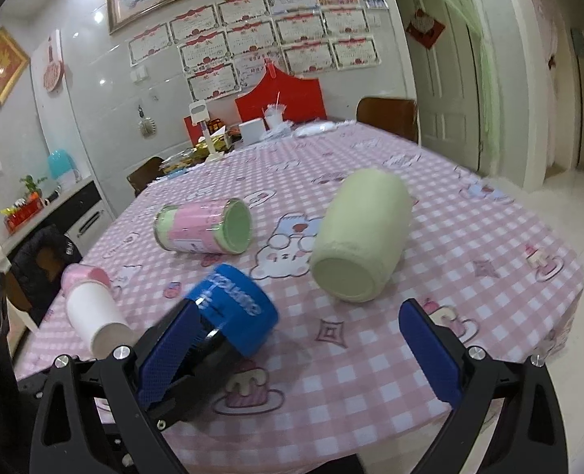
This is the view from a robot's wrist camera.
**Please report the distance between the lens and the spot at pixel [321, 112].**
Its depth is about 109.2 centimeters.

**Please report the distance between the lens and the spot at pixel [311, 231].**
Its depth is about 30.8 centimeters.

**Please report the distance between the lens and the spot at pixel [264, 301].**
Its depth is about 16.2 centimeters.

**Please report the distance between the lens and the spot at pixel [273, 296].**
Its depth is about 23.2 centimeters.

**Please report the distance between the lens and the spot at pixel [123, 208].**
Its depth is about 138.5 centimeters.

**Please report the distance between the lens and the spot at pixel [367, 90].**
Its depth is about 122.2 centimeters.

